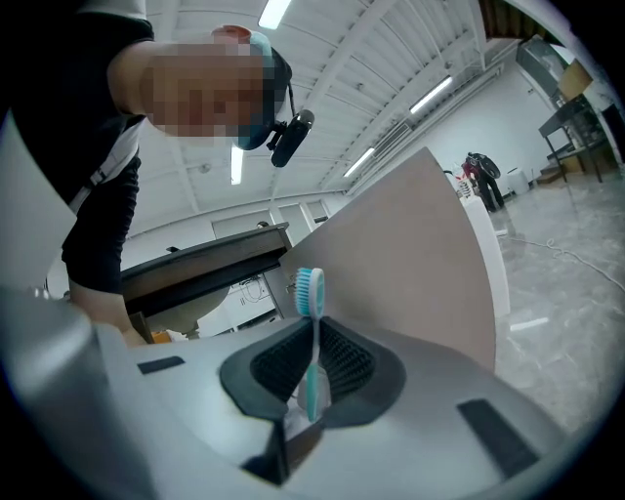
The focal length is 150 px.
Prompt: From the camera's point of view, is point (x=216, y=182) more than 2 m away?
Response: yes

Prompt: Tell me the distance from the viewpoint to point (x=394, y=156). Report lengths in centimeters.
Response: I'd say 373 cm.

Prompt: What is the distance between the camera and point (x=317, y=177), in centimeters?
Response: Somewhere near 415 cm.

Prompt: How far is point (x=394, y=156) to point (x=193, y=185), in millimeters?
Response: ~5133 mm

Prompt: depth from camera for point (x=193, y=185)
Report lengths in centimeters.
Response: 224 cm, roughly.

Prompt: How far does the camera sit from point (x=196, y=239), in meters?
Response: It's roughly 2.78 m from the lens.

